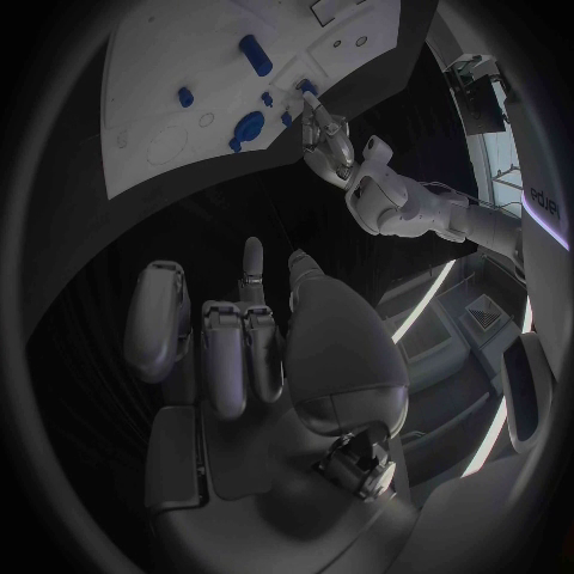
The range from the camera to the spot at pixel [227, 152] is twenty-eight centimetres.
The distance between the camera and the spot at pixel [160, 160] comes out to sixteen centimetres.
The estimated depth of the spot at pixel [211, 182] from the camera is thirty-six centimetres.
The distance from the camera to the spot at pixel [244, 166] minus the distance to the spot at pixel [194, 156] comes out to twenty centimetres.
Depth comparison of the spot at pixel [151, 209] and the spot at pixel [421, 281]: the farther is the spot at pixel [421, 281].
